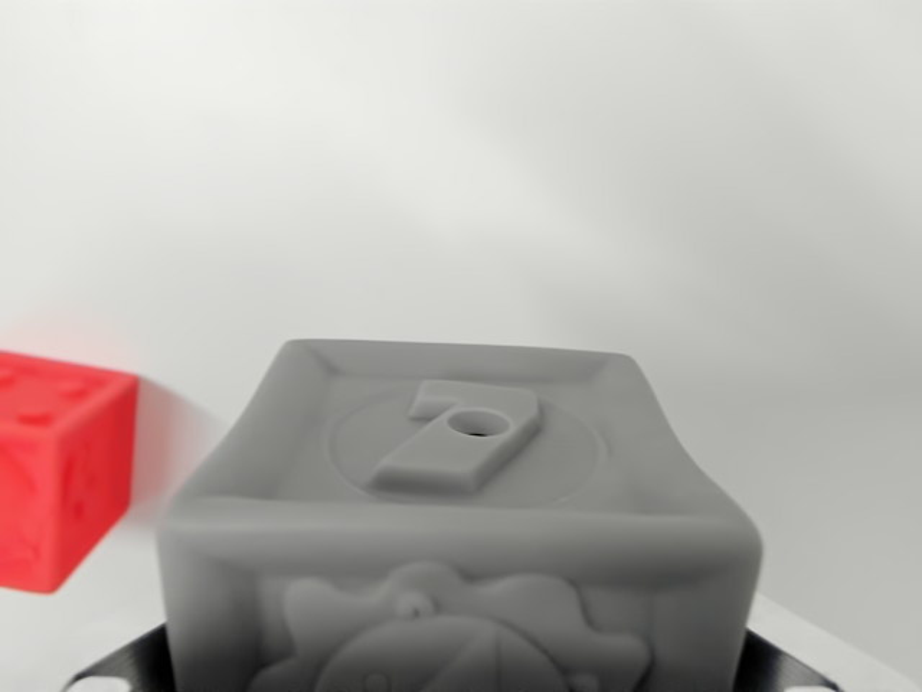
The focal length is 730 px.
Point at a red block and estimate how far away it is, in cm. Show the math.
Location: (65, 414)
Endpoints: (69, 364), (69, 574)
Span in pixels = 574 - 364 = 210 px
Actual span ≈ 6.9 cm
Depth = focal length * actual span / span in pixels = 730 * 6.9 / 210 = 24.0 cm
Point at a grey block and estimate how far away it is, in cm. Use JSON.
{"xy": [455, 486], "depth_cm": 7.8}
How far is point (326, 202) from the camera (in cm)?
23.8
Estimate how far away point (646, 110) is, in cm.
23.1
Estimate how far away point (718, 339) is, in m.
0.251
